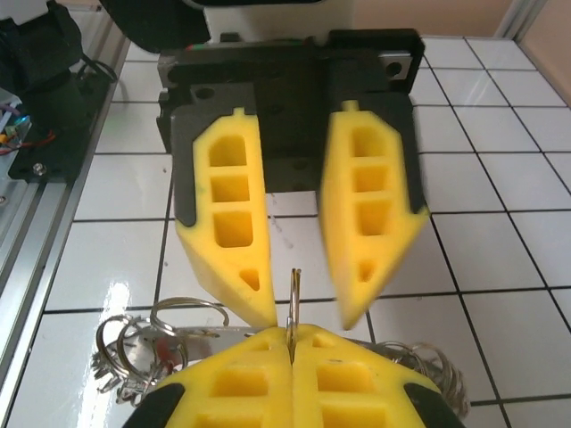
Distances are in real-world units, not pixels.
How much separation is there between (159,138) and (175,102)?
0.348m

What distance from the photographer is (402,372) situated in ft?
0.217

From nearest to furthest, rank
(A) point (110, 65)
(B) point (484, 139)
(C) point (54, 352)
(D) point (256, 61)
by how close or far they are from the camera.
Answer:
(D) point (256, 61)
(C) point (54, 352)
(B) point (484, 139)
(A) point (110, 65)

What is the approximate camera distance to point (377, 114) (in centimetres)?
11.1

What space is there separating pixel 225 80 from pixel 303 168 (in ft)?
0.169

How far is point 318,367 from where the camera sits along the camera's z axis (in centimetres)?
7.0

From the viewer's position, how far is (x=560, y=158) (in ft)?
1.594

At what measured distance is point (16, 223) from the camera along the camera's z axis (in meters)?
0.365

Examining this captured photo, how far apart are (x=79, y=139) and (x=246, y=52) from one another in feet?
1.266

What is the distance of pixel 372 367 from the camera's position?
68 mm

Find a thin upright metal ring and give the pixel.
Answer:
(293, 295)

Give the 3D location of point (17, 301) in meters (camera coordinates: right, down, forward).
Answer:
(-0.245, 0.077, 0.319)

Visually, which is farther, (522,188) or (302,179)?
(522,188)

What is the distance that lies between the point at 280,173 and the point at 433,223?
0.304 metres

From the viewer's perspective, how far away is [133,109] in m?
0.479

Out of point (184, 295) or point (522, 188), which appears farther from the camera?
point (522, 188)

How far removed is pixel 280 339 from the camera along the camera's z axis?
3.22 inches

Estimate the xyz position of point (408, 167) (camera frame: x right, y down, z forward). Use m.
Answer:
(0.037, -0.015, 0.106)
